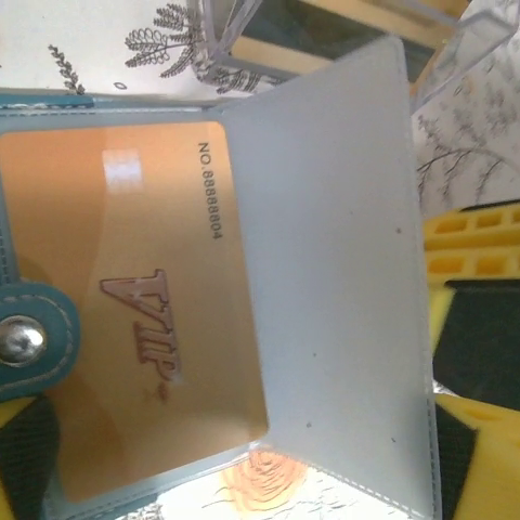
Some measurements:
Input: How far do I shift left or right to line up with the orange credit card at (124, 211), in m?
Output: Around 0.025 m left.
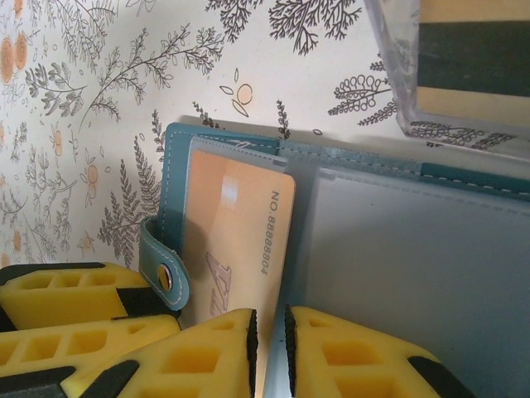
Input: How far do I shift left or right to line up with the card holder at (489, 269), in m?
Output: Around 0.042 m right.
